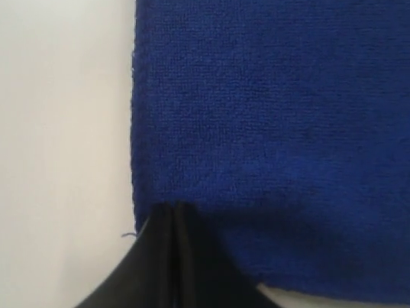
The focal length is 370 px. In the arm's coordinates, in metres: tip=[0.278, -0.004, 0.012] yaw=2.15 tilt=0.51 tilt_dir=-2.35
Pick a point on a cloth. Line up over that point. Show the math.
Cloth: pixel (269, 117)
Where the gripper would land: (174, 228)
Offset right in the picture ≈ 0.031 m
Offset up in the picture ≈ 0.036 m
Picture right, in the arm's axes = (cos(yaw), sin(yaw)) = (cos(2.15), sin(2.15)) = (-0.547, 0.837)
Picture up, in the arm's axes = (-sin(yaw), cos(yaw)) = (-0.837, -0.547)
Move = offset right × picture right + offset up × picture up = 0.031 × (-0.547, 0.837) + 0.036 × (-0.837, -0.547) = (-0.047, 0.006) m
Target = tip + move = (0.278, -0.004) + (-0.047, 0.006) = (0.231, 0.002) m
Length of the move = √((-0.047)² + 0.006²) = 0.047 m
Lined up before the move (within 0.02 m)? 0.047 ≥ 0.02, so no
